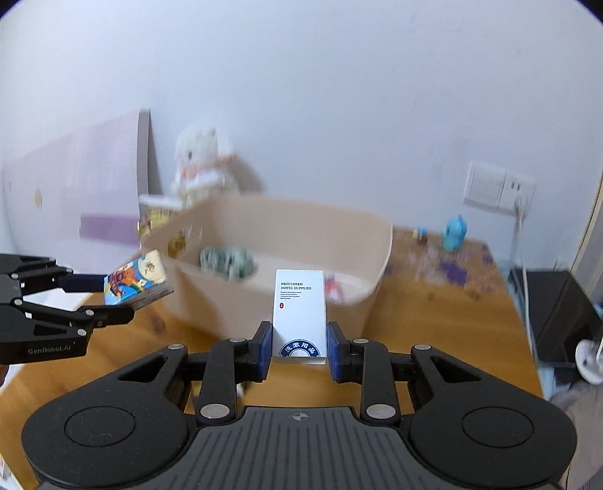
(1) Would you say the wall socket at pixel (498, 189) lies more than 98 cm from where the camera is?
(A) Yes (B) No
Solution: B
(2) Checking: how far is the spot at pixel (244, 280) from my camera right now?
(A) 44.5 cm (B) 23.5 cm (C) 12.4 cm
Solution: A
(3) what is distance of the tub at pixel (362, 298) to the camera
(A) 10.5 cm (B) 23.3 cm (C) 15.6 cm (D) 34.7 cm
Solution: B
